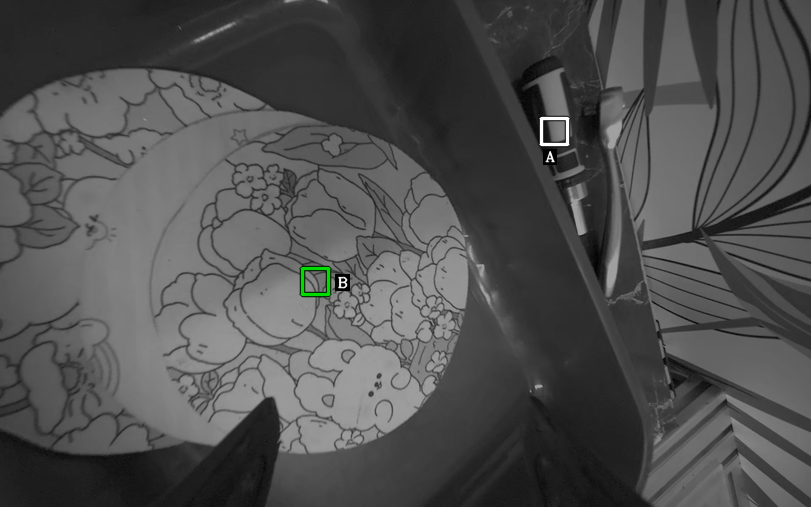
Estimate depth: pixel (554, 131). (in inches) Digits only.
7.6
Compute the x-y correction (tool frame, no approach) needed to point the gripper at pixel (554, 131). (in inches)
4.1 right, 2.7 up
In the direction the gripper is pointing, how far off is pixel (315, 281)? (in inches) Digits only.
2.9
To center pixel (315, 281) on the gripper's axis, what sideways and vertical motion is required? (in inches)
1.9 left, 0.0 up
